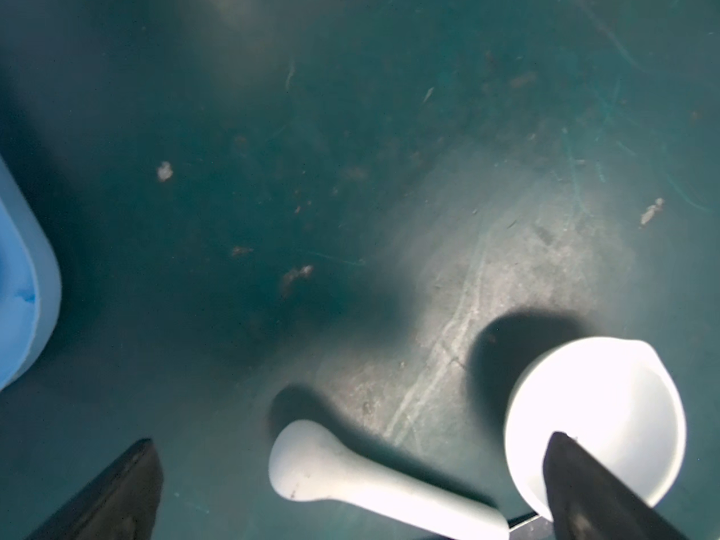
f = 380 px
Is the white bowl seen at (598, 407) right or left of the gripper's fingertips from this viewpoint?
right

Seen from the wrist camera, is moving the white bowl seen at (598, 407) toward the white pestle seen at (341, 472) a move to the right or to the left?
left

